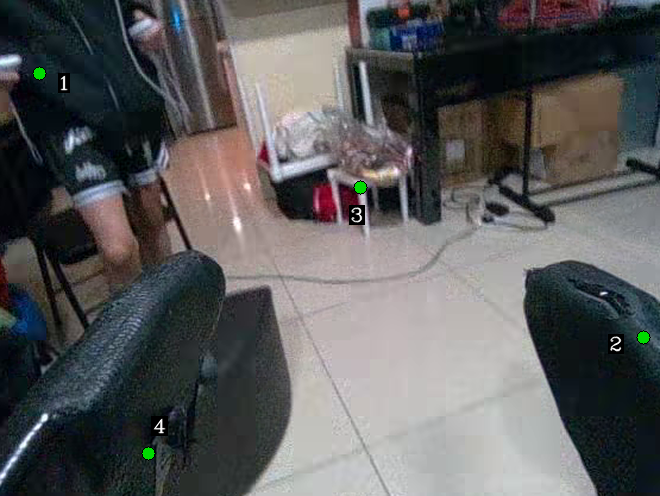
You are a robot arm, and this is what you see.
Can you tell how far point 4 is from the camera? Close to 0.066m.
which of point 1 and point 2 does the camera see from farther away The more distant is point 1.
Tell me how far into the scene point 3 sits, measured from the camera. 1.894m, roughly.
